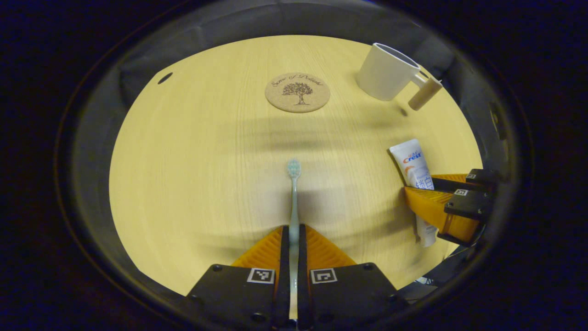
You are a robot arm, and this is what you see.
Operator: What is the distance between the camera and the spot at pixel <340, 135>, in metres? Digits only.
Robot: 0.160
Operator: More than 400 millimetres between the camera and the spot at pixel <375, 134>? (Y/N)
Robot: N
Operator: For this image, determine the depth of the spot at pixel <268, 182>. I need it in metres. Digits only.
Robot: 0.149
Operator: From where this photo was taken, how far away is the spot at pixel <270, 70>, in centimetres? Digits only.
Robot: 17.7
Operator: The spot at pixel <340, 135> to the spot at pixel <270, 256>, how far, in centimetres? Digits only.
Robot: 15.5
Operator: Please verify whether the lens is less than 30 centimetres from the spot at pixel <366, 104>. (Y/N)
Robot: Y
